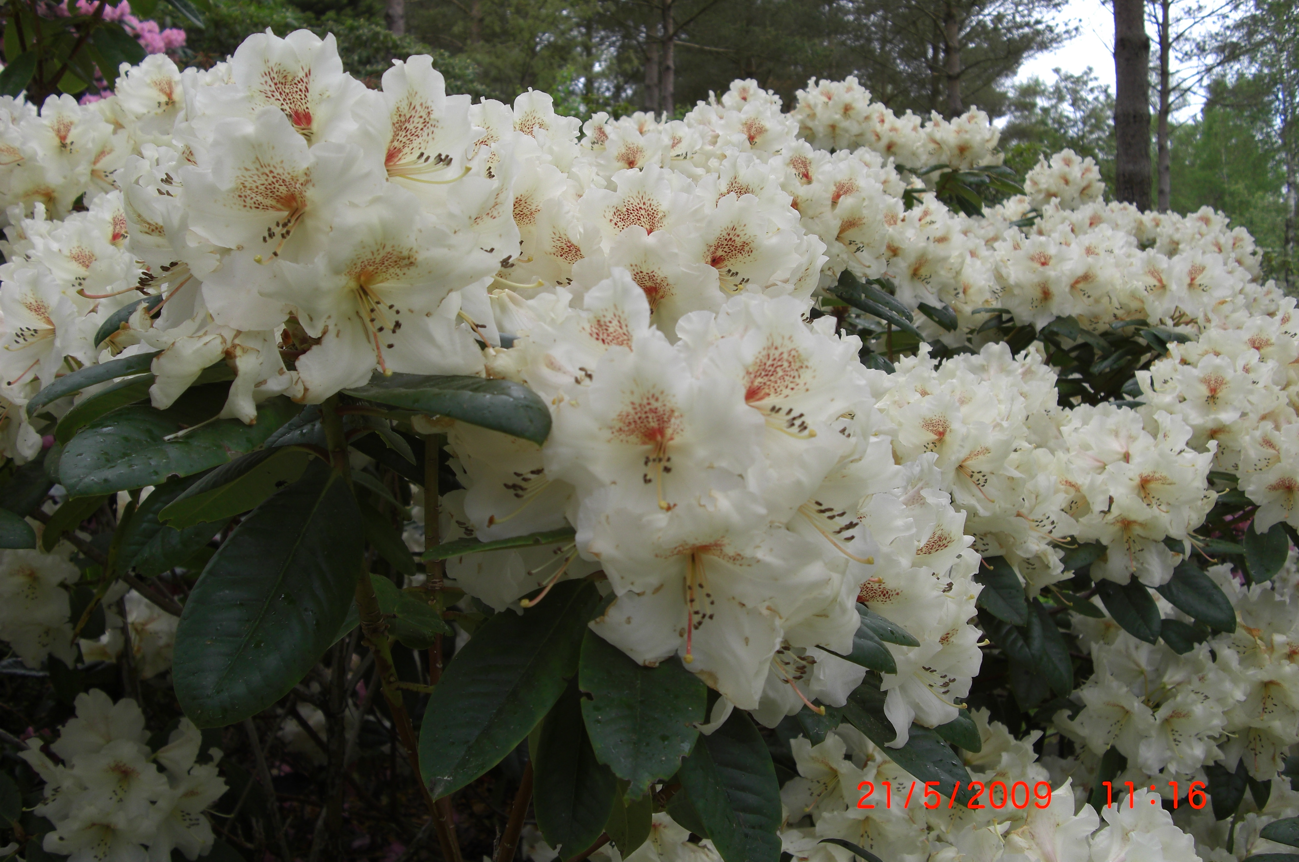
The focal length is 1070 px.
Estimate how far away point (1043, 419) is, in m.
0.623
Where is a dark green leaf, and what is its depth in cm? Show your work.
Location: (268, 600)
Edges: (195, 722), (341, 478)
Size in pixels = √((341 − 195)² + (722 − 478)²) = 284 px
True size ≈ 11.5 cm
Distance = focal length × true size / size in pixels = 1070 × 11.5 / 284 = 43.3 cm
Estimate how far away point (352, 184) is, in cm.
41.7
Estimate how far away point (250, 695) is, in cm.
42.4
